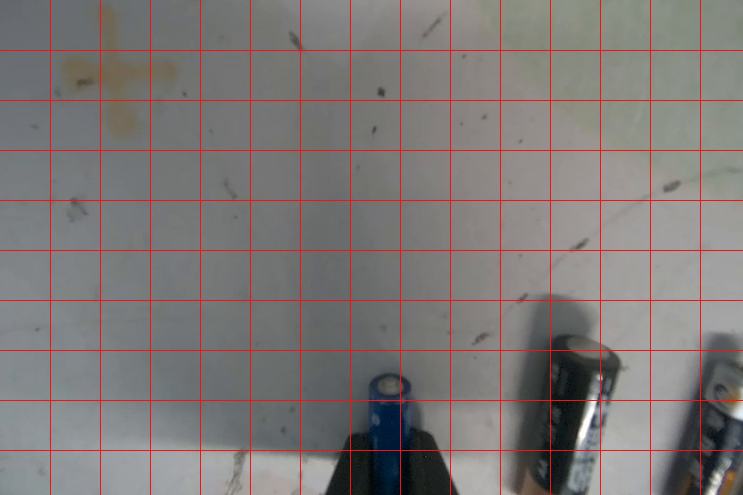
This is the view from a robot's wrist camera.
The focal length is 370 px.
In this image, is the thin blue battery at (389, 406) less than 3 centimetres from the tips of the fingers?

Yes.

